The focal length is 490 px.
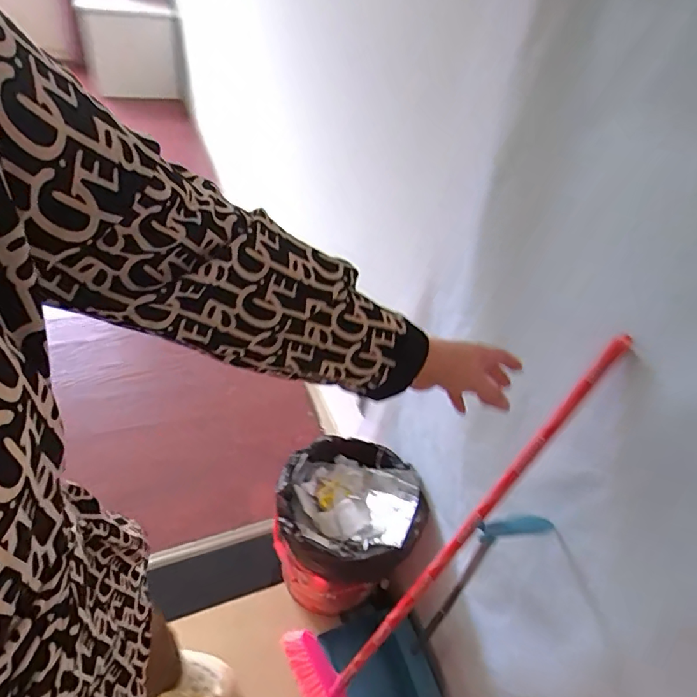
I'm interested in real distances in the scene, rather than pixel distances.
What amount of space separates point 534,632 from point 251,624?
69.0cm

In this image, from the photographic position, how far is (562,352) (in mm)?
910

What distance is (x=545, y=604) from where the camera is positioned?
2.612 ft

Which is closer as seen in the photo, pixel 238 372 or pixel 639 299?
pixel 639 299

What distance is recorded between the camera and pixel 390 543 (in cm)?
104.4

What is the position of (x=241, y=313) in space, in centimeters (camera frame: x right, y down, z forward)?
(-8.4, -2.7, 38.8)

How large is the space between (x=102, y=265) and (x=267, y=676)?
1.156m

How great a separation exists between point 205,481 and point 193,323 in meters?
1.426

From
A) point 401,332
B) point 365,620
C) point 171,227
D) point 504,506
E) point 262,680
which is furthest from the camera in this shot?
point 365,620

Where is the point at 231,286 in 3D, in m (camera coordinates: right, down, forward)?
(-0.089, -0.047, 0.375)

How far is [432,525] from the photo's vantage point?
1.131 m

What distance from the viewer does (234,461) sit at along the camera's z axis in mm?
1701

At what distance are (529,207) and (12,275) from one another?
0.757m

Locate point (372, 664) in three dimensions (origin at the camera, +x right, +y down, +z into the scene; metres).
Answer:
(0.057, 0.752, 1.178)

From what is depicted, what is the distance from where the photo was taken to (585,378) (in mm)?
636

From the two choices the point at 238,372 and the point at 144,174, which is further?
the point at 238,372

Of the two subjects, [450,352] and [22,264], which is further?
[450,352]

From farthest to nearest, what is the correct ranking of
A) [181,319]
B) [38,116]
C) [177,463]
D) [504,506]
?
[177,463] > [504,506] > [181,319] > [38,116]

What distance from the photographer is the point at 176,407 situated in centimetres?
171.4

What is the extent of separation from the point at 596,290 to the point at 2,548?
84.3 cm

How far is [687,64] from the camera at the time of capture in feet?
1.292

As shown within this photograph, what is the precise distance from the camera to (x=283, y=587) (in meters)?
1.276

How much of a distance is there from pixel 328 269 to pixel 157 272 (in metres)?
0.148
